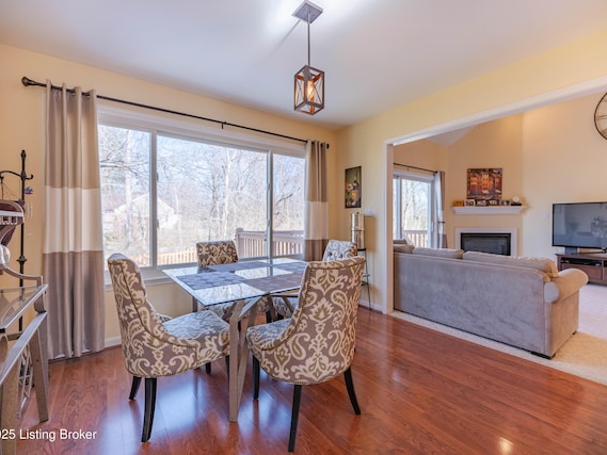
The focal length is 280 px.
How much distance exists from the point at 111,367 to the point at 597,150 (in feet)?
25.5

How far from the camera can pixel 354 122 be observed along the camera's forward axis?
4126 millimetres

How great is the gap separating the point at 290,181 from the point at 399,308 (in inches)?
92.9

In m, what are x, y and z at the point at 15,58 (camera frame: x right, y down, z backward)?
(-2.39, -1.41, -2.50)

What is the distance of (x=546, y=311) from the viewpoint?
2365 mm

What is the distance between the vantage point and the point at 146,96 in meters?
3.05

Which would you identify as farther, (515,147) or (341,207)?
(515,147)

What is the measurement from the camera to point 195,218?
137 inches

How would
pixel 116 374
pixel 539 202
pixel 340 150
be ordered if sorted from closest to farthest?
pixel 116 374 → pixel 340 150 → pixel 539 202

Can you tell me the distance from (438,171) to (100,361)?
6.17m

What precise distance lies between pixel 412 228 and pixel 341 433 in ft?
15.4

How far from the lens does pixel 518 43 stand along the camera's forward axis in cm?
219

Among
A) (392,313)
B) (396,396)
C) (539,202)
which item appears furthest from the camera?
(539,202)

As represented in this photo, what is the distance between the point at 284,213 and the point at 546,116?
5.75 m

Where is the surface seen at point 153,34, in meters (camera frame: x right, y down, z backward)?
(-1.16, -1.50, -2.27)

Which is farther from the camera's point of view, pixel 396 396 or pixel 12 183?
pixel 12 183

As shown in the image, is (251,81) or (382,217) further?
(382,217)

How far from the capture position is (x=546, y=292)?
235 centimetres

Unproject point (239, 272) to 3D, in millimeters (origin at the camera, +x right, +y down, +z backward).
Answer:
(-574, 408, -2624)

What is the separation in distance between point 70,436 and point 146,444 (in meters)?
0.47

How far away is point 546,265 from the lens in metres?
2.44

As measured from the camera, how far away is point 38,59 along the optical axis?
2587 millimetres

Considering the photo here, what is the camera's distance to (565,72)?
218cm
